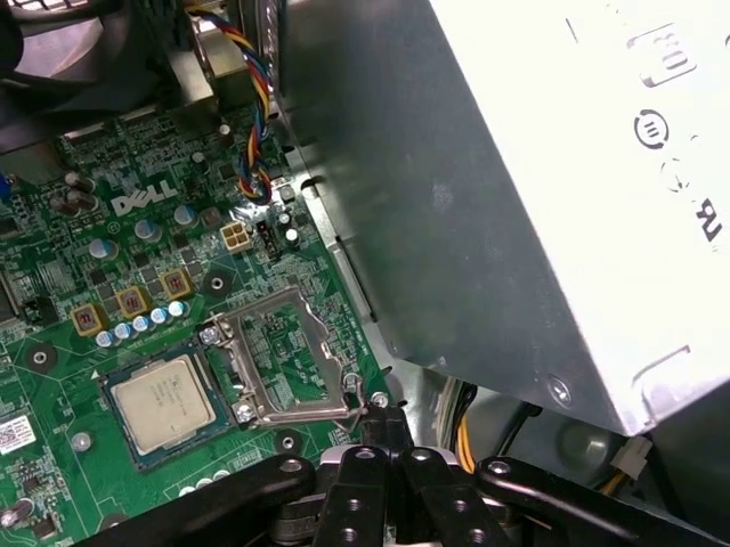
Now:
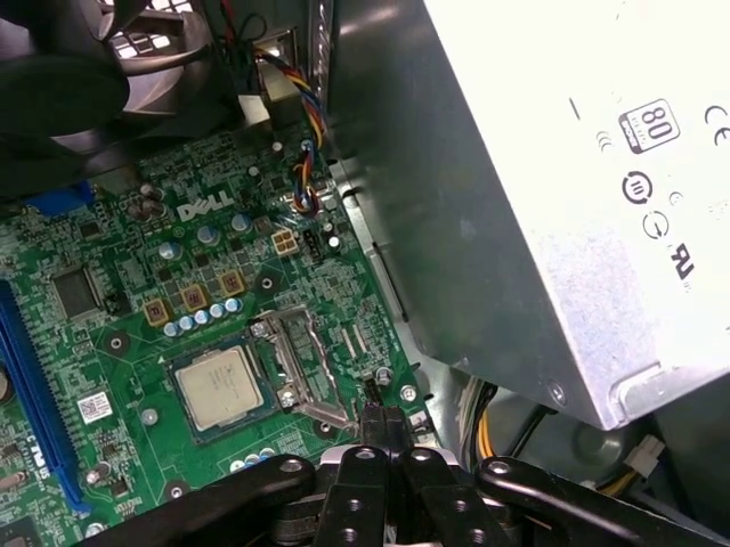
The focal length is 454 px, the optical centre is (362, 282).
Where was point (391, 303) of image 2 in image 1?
[358, 302]
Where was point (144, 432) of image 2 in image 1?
[75, 460]
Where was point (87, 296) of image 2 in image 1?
[3, 304]
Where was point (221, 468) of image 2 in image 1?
[169, 497]
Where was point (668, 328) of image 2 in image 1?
[698, 303]
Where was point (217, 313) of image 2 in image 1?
[159, 319]
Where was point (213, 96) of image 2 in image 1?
[139, 58]
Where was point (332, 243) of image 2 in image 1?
[290, 236]
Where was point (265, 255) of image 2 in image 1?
[214, 252]
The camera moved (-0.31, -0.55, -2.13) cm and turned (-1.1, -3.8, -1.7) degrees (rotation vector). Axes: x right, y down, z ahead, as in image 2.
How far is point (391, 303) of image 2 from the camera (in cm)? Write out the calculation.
In image 1: (358, 302)
Lens distortion: small
With the camera's turn undone = (358, 302) rotated by (1.1, 3.8, 1.7) degrees = (388, 294)
Disparity in y = 294 - 303 = -9 px, too small to triangulate
Depth by eye ≈ 23.3 cm
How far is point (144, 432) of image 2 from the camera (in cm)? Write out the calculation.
In image 1: (75, 460)
Lens distortion: small
With the camera's turn undone = (75, 460) rotated by (1.1, 3.8, 1.7) degrees = (113, 436)
Disparity in x = 113 - 144 = -31 px
Pixels from centre = 113 - 362 = -249 px
Depth = (focal length × move right - pixels from centre × move ahead) / disparity = (454 × (-0.31) - (-249) × (-2.13)) / (-31) = (-140.74 - 530.37) / (-31) = -671.11 / (-31) = 21.6 cm
